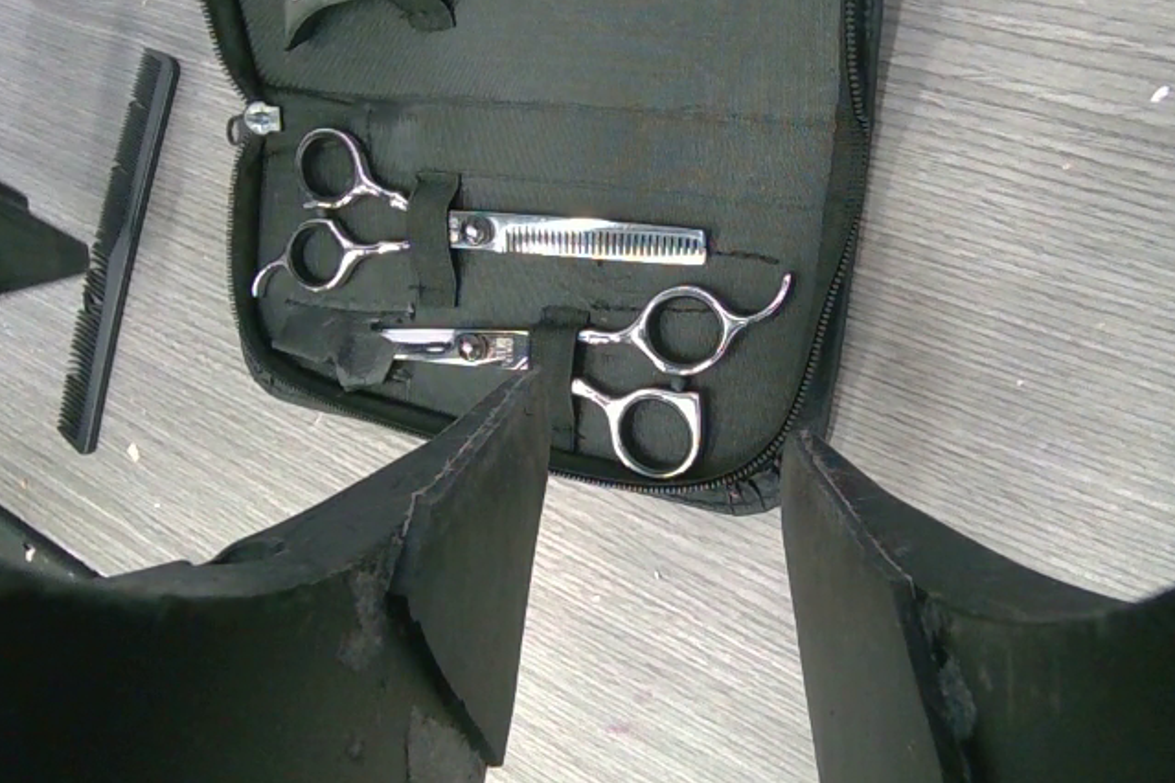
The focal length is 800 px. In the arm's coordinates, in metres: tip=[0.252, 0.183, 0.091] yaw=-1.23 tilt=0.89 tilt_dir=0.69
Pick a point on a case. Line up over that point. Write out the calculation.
Case: at (624, 81)
Going straight down, the gripper lands at: (762, 398)
Gap right in the picture ≈ -0.039 m
Gap up in the picture ≈ 0.087 m
Picture right, in the arm's axes = (cos(yaw), sin(yaw)) = (cos(-1.23), sin(-1.23)) = (0.334, -0.942)
Picture up, in the arm's axes = (-sin(yaw), cos(yaw)) = (0.942, 0.334)
Move = gap right × picture right + gap up × picture up = -0.039 × (0.334, -0.942) + 0.087 × (0.942, 0.334) = (0.069, 0.066) m
Goal = tip + move = (0.252, 0.183) + (0.069, 0.066) = (0.321, 0.249) m
Distance to move = √(0.069² + 0.066²) = 0.095 m
Lined up before the move (within 0.02 m)? 0.095 ≥ 0.02, so no
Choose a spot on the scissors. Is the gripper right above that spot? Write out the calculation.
Scissors: at (467, 348)
Going straight down, the gripper lands at: (762, 398)
Gap right in the picture ≈ -0.095 m
Gap up in the picture ≈ 0.011 m
Picture right, in the arm's axes = (cos(yaw), sin(yaw)) = (cos(-1.23), sin(-1.23)) = (0.334, -0.942)
Picture up, in the arm's axes = (-sin(yaw), cos(yaw)) = (0.942, 0.334)
Move = gap right × picture right + gap up × picture up = -0.095 × (0.334, -0.942) + 0.011 × (0.942, 0.334) = (-0.021, 0.093) m
Goal = tip + move = (0.252, 0.183) + (-0.021, 0.093) = (0.231, 0.276) m
Distance to move = √((-0.021)² + 0.093²) = 0.095 m
Lined up (within 0.02 m)? 0.095 ≥ 0.02, so no
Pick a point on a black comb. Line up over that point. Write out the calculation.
Black comb: at (94, 340)
Going straight down, the gripper lands at: (762, 398)
Gap right in the picture ≈ -0.286 m
Gap up in the picture ≈ 0.009 m
Picture right, in the arm's axes = (cos(yaw), sin(yaw)) = (cos(-1.23), sin(-1.23)) = (0.334, -0.942)
Picture up, in the arm's axes = (-sin(yaw), cos(yaw)) = (0.942, 0.334)
Move = gap right × picture right + gap up × picture up = -0.286 × (0.334, -0.942) + 0.009 × (0.942, 0.334) = (-0.087, 0.272) m
Goal = tip + move = (0.252, 0.183) + (-0.087, 0.272) = (0.165, 0.455) m
Distance to move = √((-0.087)² + 0.272²) = 0.286 m
Lined up before the move (within 0.02 m)? 0.286 ≥ 0.02, so no
